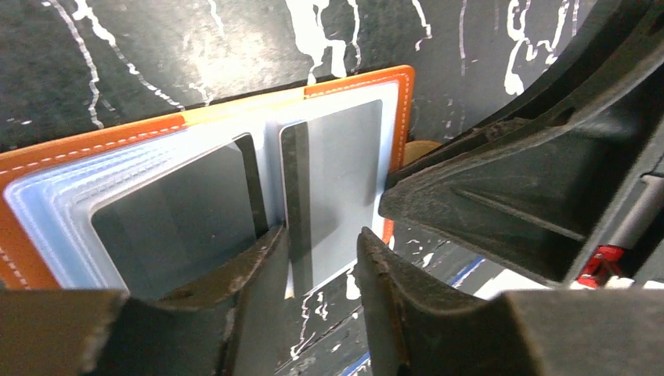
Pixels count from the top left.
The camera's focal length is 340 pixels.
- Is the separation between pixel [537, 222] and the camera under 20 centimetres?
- yes
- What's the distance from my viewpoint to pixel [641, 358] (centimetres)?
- 3.0 centimetres
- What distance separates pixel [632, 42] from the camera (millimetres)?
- 101 millimetres
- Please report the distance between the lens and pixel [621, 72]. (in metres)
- 0.099 metres
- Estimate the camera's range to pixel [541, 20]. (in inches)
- 8.1 inches
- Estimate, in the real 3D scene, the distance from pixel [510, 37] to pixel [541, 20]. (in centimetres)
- 3.3 centimetres
